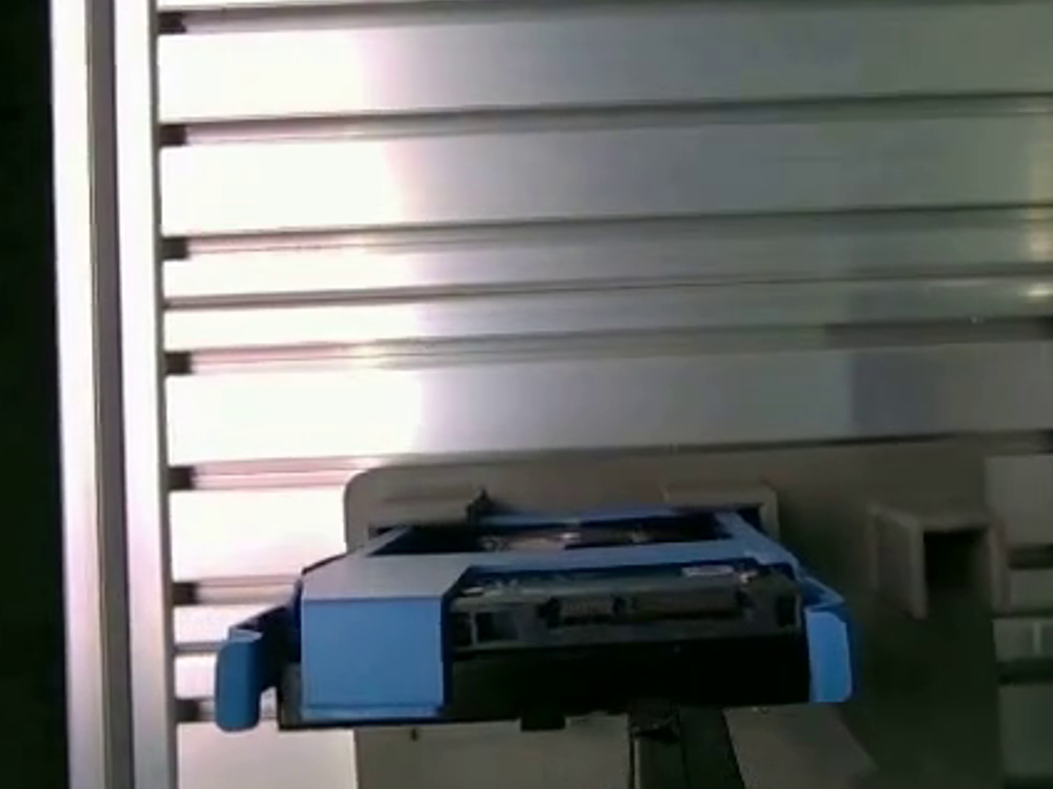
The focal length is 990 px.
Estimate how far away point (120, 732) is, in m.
0.336
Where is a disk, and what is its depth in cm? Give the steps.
Location: (548, 650)
Endpoints: (246, 620), (848, 610)
Size in pixels = √((848 - 246)² + (620 - 610)²) = 602 px
Physical size ≈ 11.4 cm
Distance = focal length × physical size / size in pixels = 990 × 11.4 / 602 = 18.7 cm
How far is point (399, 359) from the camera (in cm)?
34.0
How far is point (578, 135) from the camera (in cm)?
34.2
